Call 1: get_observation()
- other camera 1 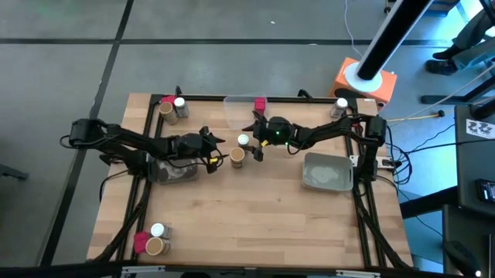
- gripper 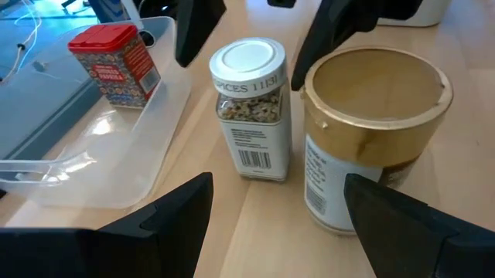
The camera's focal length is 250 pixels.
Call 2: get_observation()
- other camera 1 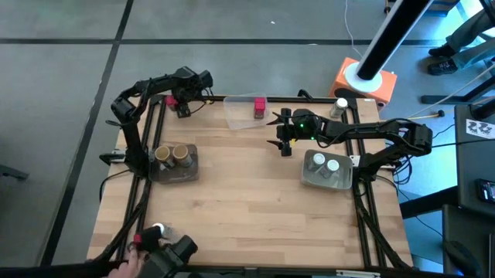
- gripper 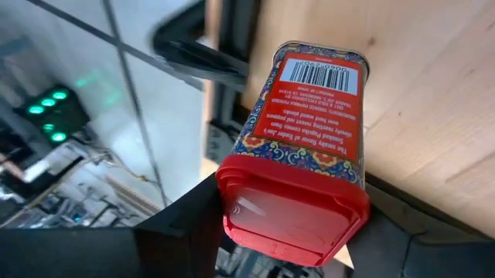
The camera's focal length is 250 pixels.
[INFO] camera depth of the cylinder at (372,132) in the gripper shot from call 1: 9cm
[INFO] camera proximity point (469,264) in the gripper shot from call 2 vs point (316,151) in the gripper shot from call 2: Point (469,264) in the gripper shot from call 2
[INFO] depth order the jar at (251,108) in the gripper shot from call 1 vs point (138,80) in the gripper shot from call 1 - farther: Point (138,80) in the gripper shot from call 1
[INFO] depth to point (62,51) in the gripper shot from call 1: 28cm
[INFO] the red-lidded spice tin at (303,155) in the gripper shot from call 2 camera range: 7cm
